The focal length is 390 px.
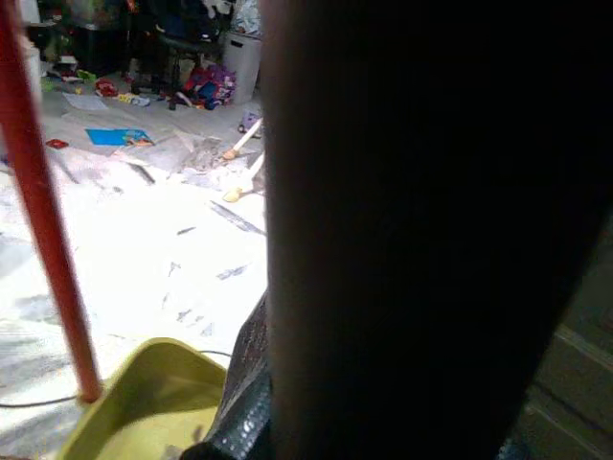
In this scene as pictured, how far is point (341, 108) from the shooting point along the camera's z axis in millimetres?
61

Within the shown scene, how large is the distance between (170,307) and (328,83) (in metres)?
1.156

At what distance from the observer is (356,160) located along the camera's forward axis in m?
0.061

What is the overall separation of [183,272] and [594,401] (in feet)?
3.591

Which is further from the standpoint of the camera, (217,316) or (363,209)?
(217,316)

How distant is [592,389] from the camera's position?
1.388 feet

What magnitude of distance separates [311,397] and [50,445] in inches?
37.12

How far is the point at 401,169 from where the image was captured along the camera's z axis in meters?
0.060

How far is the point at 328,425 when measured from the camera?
2.74 inches

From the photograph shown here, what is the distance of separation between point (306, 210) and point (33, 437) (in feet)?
3.204

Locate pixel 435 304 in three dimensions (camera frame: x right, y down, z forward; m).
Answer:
(0.020, 0.012, 0.060)

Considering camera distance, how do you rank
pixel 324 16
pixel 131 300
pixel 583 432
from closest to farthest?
pixel 324 16 < pixel 583 432 < pixel 131 300

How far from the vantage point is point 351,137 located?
0.201 feet

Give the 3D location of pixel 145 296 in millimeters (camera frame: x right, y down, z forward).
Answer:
(-467, 206, 1128)

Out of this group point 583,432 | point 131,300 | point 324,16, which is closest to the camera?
point 324,16

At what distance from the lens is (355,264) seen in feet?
0.207

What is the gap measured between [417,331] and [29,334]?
1.135 metres

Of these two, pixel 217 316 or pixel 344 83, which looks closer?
pixel 344 83

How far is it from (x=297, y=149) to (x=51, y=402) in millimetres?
1010

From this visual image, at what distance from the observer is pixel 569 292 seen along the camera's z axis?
6.2 cm

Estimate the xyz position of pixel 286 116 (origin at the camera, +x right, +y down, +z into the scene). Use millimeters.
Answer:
(-3, -17, 63)

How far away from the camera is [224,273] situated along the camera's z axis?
4.277 feet
